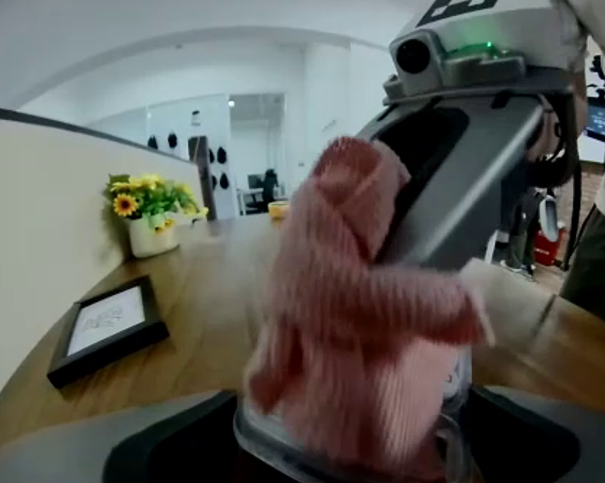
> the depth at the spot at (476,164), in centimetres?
Its depth is about 6.6 cm.
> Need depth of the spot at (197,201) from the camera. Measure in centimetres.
The depth is 51.9 cm.
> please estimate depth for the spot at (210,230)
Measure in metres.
Somewhere near 0.630 m.
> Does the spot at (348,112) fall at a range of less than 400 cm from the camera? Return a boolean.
true
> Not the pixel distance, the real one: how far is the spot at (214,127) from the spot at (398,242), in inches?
Around 156.5 in, point to point.
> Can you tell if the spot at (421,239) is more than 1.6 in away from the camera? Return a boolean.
true
